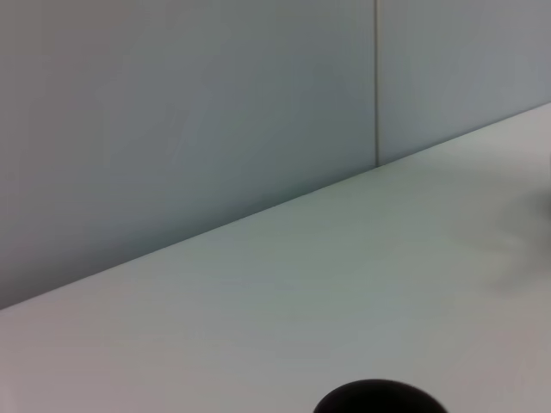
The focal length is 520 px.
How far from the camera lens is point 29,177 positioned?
0.365m

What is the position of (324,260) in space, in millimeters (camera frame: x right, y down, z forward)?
(39, 37, 376)

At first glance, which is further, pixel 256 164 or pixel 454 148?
pixel 454 148

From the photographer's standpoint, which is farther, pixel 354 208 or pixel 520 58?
pixel 520 58

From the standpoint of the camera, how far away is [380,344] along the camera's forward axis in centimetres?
27.9

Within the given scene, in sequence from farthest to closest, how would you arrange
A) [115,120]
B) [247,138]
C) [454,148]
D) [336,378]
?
[454,148]
[247,138]
[115,120]
[336,378]

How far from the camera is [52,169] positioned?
37.2 cm

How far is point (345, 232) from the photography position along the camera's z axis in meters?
0.417

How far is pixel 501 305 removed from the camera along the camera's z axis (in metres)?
0.301

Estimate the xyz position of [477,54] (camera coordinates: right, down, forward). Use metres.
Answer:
(0.244, -0.182, 0.623)

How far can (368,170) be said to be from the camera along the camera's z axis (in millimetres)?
564

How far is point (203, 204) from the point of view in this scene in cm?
45.1

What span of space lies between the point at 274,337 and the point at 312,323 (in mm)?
25

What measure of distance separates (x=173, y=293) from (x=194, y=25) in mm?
204

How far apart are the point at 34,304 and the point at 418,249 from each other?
270mm

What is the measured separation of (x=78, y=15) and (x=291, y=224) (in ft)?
0.733

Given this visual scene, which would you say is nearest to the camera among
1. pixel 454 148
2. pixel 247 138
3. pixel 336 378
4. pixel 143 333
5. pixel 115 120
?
pixel 336 378

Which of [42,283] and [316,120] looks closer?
[42,283]

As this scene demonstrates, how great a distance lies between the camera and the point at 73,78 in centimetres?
36.4

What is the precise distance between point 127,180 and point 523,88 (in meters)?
0.555

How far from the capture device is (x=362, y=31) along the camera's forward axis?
1.654 feet

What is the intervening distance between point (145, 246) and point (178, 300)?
99 mm

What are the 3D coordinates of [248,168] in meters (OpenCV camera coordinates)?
(-0.019, -0.036, 0.468)
